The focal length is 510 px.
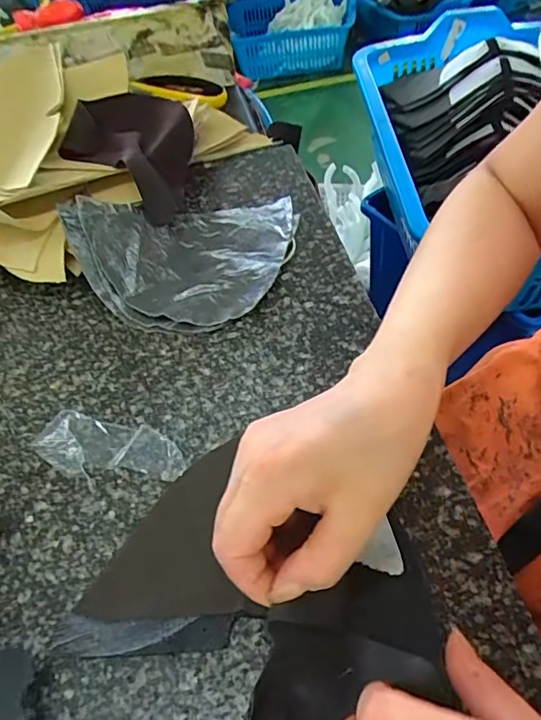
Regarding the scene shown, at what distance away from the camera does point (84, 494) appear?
30.3 cm

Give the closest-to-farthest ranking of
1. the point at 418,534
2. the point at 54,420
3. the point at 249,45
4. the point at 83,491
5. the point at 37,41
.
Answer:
the point at 418,534 → the point at 83,491 → the point at 54,420 → the point at 37,41 → the point at 249,45

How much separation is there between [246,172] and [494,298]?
0.850ft

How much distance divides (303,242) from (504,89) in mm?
525

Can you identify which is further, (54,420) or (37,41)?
(37,41)

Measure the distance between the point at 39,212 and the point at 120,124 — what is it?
10.1 centimetres

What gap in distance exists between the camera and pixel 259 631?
0.820ft

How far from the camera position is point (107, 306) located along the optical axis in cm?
38.8

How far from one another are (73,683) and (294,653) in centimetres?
11.0

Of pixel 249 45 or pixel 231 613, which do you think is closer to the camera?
pixel 231 613

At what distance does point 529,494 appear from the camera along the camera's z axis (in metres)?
0.331

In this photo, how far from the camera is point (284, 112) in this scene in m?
1.776

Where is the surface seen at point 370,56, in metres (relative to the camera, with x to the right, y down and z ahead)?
(0.156, -0.467, 0.818)

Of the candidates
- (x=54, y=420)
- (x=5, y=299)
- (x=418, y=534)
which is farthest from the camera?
(x=5, y=299)

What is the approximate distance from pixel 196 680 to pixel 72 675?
0.203ft

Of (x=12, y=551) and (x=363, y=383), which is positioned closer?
(x=363, y=383)

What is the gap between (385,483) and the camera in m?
0.220

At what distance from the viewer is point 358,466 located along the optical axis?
21.5cm

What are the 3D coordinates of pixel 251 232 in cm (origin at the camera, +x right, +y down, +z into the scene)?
(-1.5, -10.2, 42.1)

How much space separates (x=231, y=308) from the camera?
0.374 meters

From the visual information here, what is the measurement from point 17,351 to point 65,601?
0.188m

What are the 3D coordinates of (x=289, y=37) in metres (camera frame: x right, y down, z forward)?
(0.064, -1.030, 1.711)

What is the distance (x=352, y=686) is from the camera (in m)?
0.229
